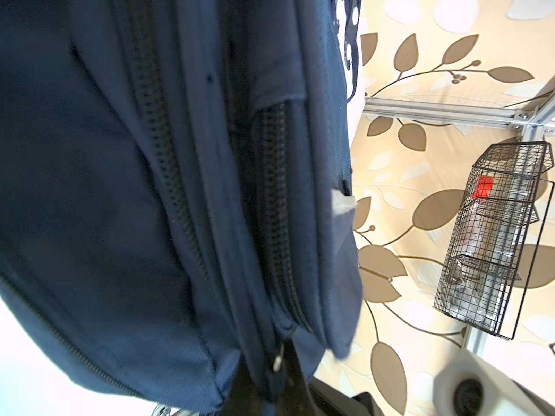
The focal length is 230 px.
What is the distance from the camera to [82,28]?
0.194 feet

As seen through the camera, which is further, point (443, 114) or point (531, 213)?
point (443, 114)

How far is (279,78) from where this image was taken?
6.1cm

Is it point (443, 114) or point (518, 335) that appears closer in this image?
point (518, 335)

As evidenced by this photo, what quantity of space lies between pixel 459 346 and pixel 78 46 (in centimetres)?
78.7

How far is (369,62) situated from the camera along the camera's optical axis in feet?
2.040

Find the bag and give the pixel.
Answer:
(81,180)

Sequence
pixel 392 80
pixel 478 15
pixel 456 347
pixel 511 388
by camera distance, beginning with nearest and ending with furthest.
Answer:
pixel 511 388, pixel 478 15, pixel 456 347, pixel 392 80

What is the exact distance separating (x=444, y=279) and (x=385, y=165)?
33.6 centimetres

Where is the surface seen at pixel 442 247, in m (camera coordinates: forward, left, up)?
(0.627, -0.433, -0.096)

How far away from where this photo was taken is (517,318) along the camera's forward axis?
20.78 inches

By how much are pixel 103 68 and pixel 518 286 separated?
78.3cm

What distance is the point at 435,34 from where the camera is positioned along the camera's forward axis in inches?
19.68

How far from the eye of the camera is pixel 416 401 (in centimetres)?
57.6

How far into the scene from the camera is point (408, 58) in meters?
0.574

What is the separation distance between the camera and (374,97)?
73.6 cm

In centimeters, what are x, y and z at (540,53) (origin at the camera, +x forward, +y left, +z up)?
(46.6, -50.8, 28.1)

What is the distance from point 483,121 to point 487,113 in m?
0.019
